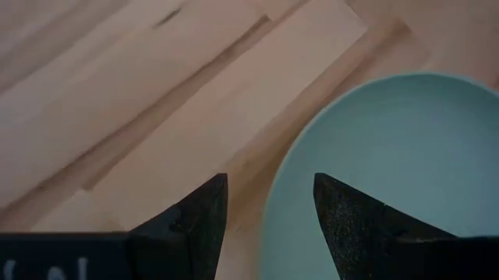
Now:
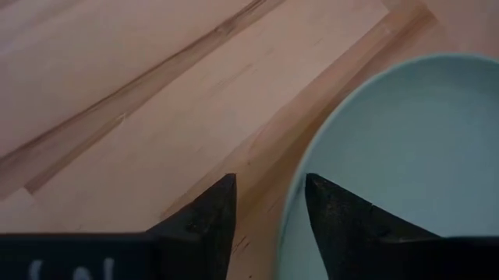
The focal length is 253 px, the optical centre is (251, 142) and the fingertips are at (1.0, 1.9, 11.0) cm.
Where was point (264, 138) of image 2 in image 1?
[258, 143]
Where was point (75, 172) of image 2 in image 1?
[116, 176]
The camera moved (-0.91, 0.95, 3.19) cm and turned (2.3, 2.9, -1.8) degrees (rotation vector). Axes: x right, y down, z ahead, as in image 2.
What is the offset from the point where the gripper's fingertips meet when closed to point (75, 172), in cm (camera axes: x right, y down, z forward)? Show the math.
Same point in image 1: (116, 176)
Lens distortion: small, but there's too little parallax to triangulate reliably
Depth by eye ≈ 10.9 cm
Right of the camera = (x − centre x) × depth ÷ focal length = (75 − 251) × 10.9 ÷ 253 = -7.6 cm
Down from the camera = (y − centre y) × depth ÷ focal length = (172 − 142) × 10.9 ÷ 253 = 1.3 cm
From the fingertips = (right, down, depth) − fingertips = (-7.6, 1.3, 10.9) − (1.0, 1.9, 11.0) = (-8.6, -0.6, -0.1) cm
Is that point where the fingertips would close? no
